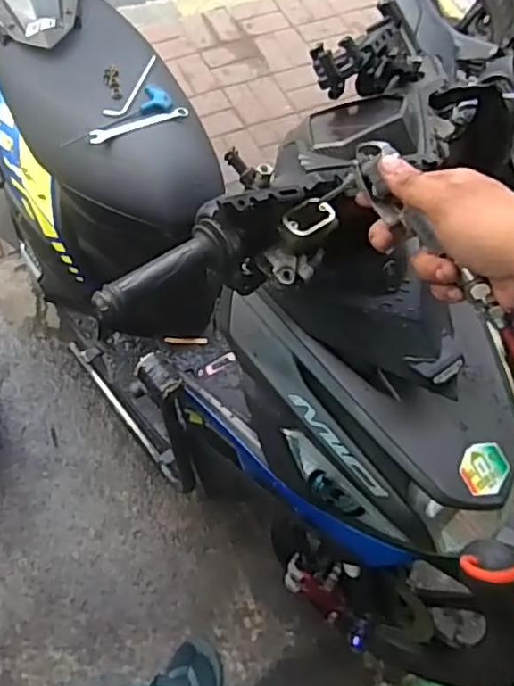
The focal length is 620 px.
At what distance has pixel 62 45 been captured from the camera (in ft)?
3.447

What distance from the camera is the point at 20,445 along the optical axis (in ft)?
4.923

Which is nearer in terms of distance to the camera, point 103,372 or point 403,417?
point 403,417

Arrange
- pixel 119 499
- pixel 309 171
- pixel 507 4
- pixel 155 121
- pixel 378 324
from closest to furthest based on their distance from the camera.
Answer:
pixel 309 171 < pixel 378 324 < pixel 155 121 < pixel 119 499 < pixel 507 4

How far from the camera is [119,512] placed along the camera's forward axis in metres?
1.449

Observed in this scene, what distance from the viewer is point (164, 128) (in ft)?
3.332

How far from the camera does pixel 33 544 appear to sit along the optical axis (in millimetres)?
1390

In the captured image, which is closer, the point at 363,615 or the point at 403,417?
the point at 403,417

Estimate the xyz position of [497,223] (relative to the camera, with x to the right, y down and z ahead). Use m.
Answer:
(0.145, -0.075, 0.402)

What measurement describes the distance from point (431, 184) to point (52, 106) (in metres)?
0.850

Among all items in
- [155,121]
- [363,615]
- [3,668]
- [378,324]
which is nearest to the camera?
[378,324]

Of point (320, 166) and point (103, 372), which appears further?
point (103, 372)

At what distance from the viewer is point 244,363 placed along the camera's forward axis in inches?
29.65

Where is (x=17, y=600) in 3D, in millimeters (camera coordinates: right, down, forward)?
(-512, 541, 1335)

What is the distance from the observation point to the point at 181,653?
4.250 ft

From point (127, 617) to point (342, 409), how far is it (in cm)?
85.2

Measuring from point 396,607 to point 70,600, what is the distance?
2.176 feet

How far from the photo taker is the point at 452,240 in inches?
16.37

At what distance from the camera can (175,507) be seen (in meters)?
1.465

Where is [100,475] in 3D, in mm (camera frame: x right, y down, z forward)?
(-378, 312, 1495)

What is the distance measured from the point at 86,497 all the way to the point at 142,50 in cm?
99.3

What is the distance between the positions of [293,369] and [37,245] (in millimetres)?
738

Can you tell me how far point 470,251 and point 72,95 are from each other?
2.790 ft
